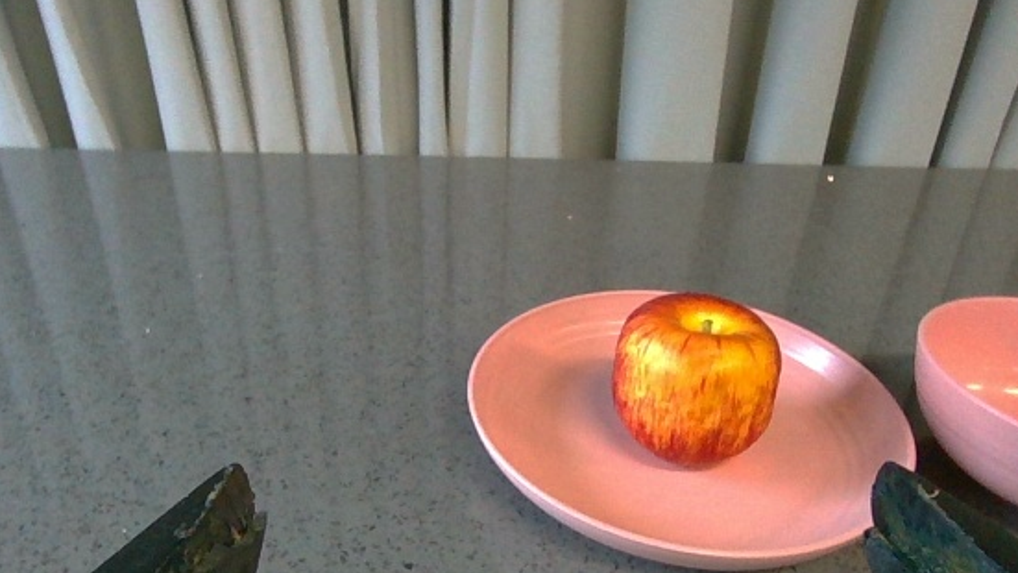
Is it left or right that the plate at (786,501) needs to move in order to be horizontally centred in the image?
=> Left
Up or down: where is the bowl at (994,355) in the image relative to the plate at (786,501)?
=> Up
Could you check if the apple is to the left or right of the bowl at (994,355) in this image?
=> Left
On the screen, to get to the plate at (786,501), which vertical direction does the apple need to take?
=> Down
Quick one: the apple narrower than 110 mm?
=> Yes
